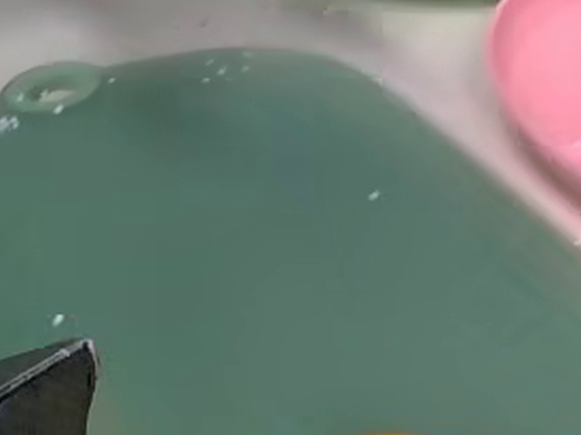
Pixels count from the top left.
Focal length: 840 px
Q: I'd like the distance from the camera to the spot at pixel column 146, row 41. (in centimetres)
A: approximately 35.5 centimeters
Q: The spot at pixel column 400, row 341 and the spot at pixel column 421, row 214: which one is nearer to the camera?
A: the spot at pixel column 400, row 341
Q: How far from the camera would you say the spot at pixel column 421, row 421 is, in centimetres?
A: approximately 19.5 centimeters
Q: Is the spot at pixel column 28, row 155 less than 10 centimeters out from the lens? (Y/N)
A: N
